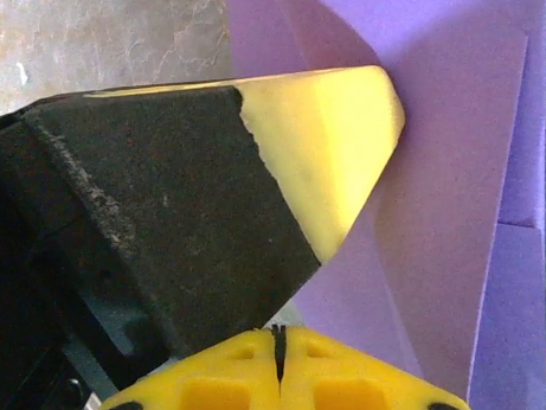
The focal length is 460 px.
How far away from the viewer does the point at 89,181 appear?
73 millimetres

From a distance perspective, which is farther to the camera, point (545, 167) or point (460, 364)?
point (460, 364)

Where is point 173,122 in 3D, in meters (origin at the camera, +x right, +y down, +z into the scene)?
(-0.016, -0.013, 0.075)

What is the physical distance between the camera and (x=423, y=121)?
0.326 feet

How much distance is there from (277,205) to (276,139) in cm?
1.1

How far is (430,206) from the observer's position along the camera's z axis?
10.3 centimetres

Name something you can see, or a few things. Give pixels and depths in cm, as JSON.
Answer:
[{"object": "paper", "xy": [457, 170], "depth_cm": 9.6}]

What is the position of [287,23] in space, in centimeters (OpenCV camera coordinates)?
(0.4, -5.0, 12.4)

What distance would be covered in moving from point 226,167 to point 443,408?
0.048 metres

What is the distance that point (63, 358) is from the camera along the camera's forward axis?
0.097 m

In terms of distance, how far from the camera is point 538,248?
0.284 feet

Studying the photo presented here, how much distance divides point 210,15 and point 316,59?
52 millimetres

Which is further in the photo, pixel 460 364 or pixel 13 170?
pixel 460 364

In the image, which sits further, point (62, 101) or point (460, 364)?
point (460, 364)

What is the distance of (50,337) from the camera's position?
92 millimetres

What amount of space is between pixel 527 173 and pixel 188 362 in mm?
69

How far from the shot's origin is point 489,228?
9.3 cm

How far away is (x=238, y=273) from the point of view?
0.271 ft
